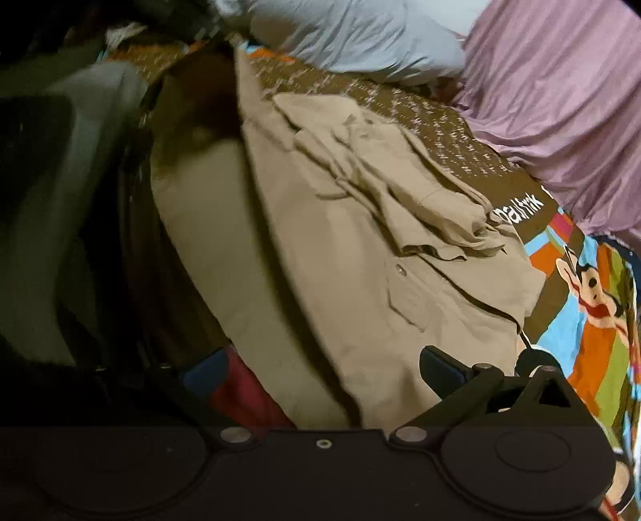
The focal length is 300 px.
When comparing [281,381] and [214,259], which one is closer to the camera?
[281,381]

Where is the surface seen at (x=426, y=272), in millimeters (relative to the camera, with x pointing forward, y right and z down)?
(312, 111, -4)

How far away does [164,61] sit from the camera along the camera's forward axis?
49.0 centimetres

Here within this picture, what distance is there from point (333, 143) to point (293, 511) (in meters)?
0.43

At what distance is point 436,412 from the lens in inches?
2.54

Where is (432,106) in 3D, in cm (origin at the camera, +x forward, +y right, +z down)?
(94.4, 40.8, -63.8)

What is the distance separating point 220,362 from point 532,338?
40.3 centimetres

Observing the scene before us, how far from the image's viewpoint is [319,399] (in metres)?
0.18

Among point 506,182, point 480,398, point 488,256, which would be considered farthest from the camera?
point 506,182

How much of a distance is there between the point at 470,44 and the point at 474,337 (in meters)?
1.55

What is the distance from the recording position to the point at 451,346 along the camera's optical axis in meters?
0.24

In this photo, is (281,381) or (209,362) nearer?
(209,362)

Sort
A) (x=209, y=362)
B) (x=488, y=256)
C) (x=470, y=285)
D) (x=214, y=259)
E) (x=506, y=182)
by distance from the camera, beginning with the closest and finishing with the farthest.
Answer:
(x=209, y=362), (x=214, y=259), (x=470, y=285), (x=488, y=256), (x=506, y=182)

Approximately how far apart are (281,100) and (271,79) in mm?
180

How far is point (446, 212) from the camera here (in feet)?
1.19

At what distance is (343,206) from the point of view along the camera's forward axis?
12.95 inches

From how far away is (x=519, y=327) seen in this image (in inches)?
11.39

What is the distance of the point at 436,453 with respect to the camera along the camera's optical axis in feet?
0.16

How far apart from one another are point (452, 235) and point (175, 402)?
0.38 metres

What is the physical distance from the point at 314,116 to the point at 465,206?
30.7 cm

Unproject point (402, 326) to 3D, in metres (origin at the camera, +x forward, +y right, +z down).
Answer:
(0.234, 0.063, 0.040)

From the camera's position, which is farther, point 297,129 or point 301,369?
point 297,129

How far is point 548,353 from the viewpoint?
0.33 m
